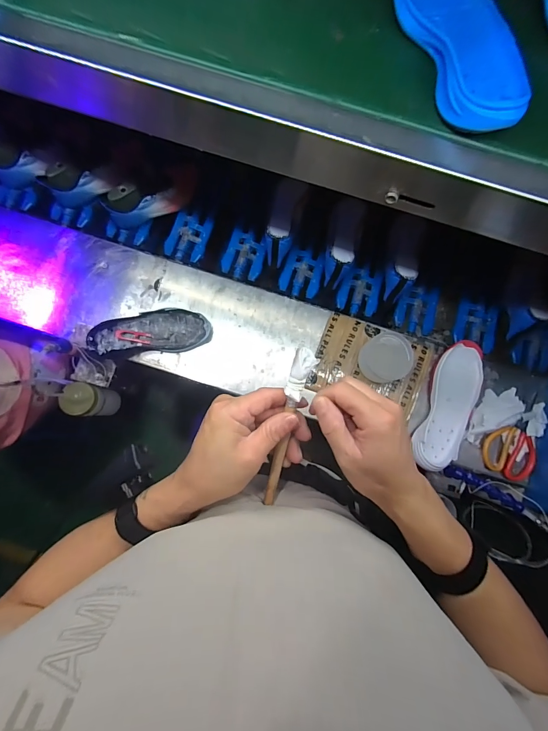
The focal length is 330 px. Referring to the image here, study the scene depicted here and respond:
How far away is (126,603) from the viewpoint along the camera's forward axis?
212mm

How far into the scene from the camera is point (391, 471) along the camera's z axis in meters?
0.282

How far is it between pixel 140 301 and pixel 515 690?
77.9cm

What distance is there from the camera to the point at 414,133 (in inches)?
14.26

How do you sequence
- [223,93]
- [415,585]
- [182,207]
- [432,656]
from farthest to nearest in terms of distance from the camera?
[182,207], [223,93], [415,585], [432,656]

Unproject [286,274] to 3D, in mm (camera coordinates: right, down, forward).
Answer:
(29, -218, 788)

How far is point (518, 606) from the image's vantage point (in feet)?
1.000

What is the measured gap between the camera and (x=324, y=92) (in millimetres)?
367

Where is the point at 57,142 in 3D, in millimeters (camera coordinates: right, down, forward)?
(-493, -508, 751)

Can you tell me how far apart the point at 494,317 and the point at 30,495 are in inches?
73.17

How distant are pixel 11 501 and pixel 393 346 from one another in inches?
67.04

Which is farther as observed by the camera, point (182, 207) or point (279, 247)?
point (182, 207)

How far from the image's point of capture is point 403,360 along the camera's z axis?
656 millimetres

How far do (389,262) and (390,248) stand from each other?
0.030 m

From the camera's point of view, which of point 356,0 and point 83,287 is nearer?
point 356,0

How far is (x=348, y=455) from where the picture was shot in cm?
28.7

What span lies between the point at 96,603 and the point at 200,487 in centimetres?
10.2

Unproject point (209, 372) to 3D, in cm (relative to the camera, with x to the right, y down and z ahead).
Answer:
(-14.0, 1.5, 71.9)

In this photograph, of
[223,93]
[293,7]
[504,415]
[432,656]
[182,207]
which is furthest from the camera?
[182,207]

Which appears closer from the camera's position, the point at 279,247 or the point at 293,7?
the point at 293,7

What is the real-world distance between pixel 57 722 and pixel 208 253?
0.772 metres

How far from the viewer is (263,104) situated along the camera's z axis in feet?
1.189

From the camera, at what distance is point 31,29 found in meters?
0.386
